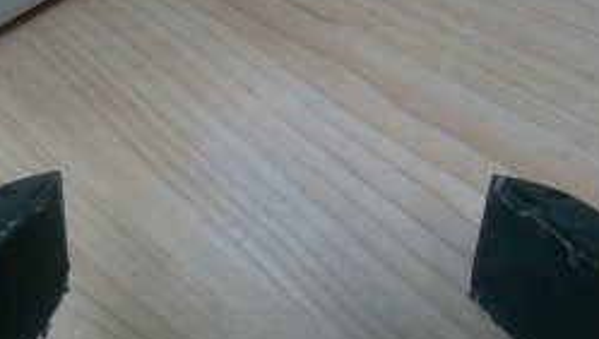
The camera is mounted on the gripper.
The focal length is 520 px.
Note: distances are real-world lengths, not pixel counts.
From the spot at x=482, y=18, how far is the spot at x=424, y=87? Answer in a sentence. The real-world distance between the spot at x=482, y=18 and the spot at x=424, y=87 is approximately 1.6 inches.
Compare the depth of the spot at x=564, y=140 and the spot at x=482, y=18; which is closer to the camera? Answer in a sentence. Between the spot at x=482, y=18 and the spot at x=564, y=140, the nearer to the camera turns out to be the spot at x=564, y=140.
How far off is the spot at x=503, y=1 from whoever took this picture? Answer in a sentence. From where the picture was taken, the spot at x=503, y=1 is about 7.5 inches away.
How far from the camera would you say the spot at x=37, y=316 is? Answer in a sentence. The spot at x=37, y=316 appears at a camera distance of 3.1 inches.
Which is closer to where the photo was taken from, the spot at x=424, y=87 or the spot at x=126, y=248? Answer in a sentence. Of the spot at x=424, y=87 and the spot at x=126, y=248, the one in front from the camera's view is the spot at x=126, y=248.
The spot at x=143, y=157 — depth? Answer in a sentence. The spot at x=143, y=157 has a depth from the camera of 5.7 inches.
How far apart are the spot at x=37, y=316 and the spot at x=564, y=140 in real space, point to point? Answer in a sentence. The actual distance between the spot at x=37, y=316 and the spot at x=564, y=140 is close to 5.5 inches.
